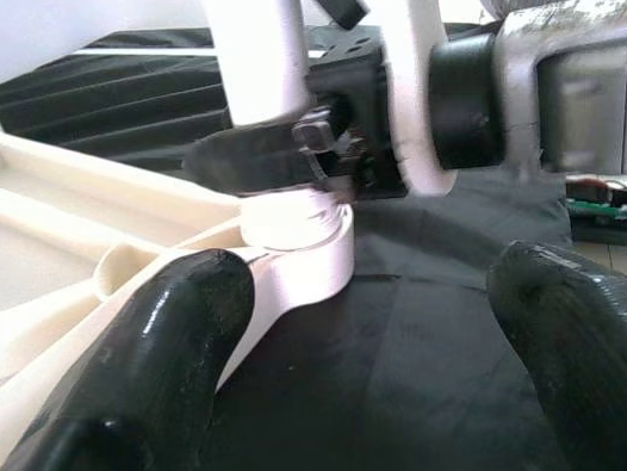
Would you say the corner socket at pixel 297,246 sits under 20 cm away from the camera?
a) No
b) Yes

a)

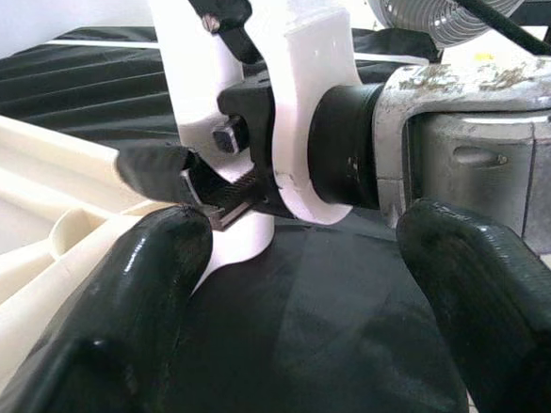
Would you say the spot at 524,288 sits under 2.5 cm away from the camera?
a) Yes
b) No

b)

